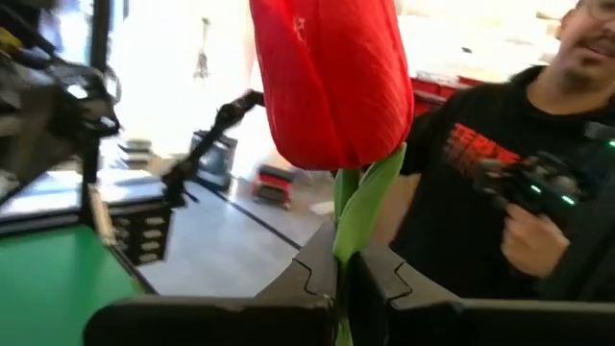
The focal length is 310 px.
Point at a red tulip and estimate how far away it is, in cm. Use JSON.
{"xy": [332, 58], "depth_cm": 7.1}
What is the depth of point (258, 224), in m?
2.886
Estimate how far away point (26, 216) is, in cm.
72.9
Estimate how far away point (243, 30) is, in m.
3.495
